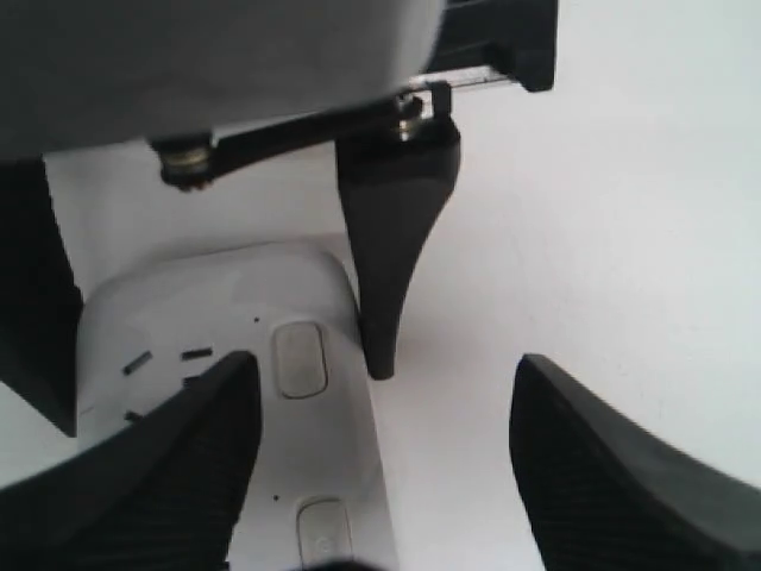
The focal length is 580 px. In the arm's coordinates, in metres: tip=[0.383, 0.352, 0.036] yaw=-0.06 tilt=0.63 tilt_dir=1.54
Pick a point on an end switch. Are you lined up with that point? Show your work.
End switch: pixel (300, 361)
Where the gripper would land if it went straight down: (385, 426)
Error right in the picture ≈ -0.022 m
Error up in the picture ≈ 0.016 m
Picture right, in the arm's axes = (cos(yaw), sin(yaw)) = (cos(-0.06), sin(-0.06)) = (0.998, -0.060)
Picture up, in the arm's axes = (-sin(yaw), cos(yaw)) = (0.060, 0.998)
Move = error right × picture right + error up × picture up = -0.022 × (0.998, -0.060) + 0.016 × (0.060, 0.998) = (-0.021, 0.017) m
New position = tip + move = (0.383, 0.352) + (-0.021, 0.017) = (0.362, 0.369) m
Distance to move = √((-0.021)² + 0.017²) = 0.027 m
Lined up (within 0.02 m)? 0.027 ≥ 0.02, so no
